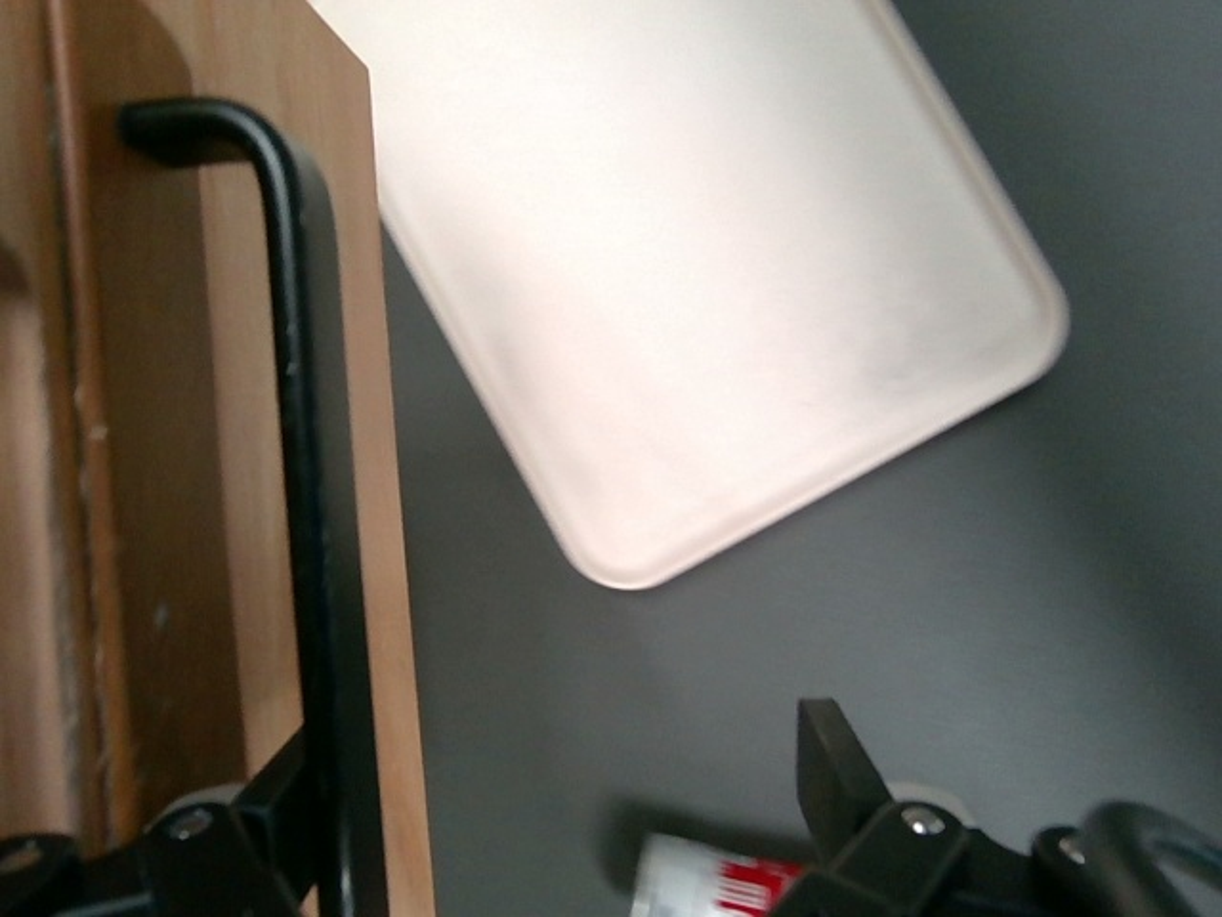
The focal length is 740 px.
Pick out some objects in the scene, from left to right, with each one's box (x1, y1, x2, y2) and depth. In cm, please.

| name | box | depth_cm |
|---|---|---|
| wooden cabinet | [0, 0, 433, 915] | 12.2 |
| white tray | [315, 0, 1067, 588] | 37.3 |
| white red can | [632, 835, 804, 917] | 35.4 |

